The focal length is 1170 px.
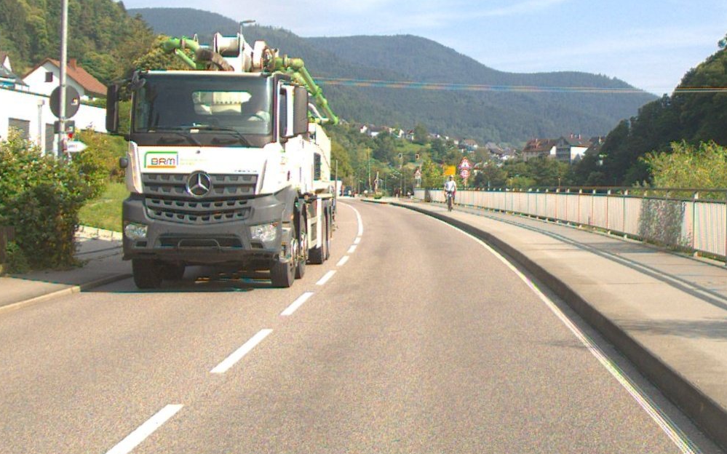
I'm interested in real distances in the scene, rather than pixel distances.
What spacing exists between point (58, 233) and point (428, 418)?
14.2 metres

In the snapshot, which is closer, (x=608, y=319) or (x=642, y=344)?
(x=642, y=344)

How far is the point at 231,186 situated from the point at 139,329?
4857 mm

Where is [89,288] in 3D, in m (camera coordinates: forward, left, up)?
(18.15, 4.10, -0.87)

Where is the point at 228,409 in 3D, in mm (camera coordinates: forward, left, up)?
(8300, 925, -1207)

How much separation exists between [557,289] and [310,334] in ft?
18.4

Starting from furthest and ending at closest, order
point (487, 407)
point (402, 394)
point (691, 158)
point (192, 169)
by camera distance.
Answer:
1. point (691, 158)
2. point (192, 169)
3. point (402, 394)
4. point (487, 407)

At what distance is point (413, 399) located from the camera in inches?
340

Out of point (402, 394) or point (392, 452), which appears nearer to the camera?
point (392, 452)

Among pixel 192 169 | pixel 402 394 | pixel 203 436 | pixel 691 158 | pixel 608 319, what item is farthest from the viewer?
pixel 691 158

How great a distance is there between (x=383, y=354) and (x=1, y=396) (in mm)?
3455

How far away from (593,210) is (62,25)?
17.2 m

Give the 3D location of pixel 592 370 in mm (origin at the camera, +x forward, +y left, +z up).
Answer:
(9740, -1912, -1149)

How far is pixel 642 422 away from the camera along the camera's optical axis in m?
7.65

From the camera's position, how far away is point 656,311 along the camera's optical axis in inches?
488

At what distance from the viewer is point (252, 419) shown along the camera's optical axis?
7.93 m

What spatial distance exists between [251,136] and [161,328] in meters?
5.08

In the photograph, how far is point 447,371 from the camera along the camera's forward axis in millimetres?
9995

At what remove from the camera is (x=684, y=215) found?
72.8ft

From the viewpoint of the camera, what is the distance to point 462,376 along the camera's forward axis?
9.55 m

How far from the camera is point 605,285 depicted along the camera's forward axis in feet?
50.9

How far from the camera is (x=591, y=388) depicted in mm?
8919

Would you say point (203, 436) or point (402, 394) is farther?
point (402, 394)
